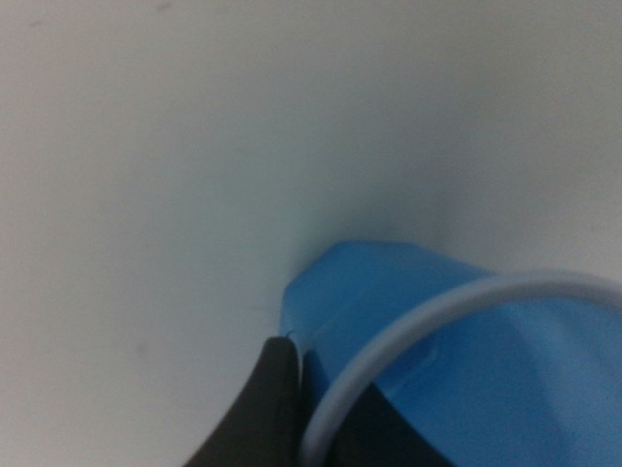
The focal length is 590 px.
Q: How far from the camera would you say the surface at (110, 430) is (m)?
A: It's 0.168 meters away.
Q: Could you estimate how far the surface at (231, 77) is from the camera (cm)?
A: 15.6 centimeters or so.
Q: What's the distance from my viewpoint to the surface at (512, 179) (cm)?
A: Maybe 17.4 centimeters.
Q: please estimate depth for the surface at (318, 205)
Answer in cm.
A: I'd say 16.6 centimeters.
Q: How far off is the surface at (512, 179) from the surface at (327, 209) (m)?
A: Estimated: 0.055 meters.
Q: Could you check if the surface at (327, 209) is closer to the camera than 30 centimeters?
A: yes
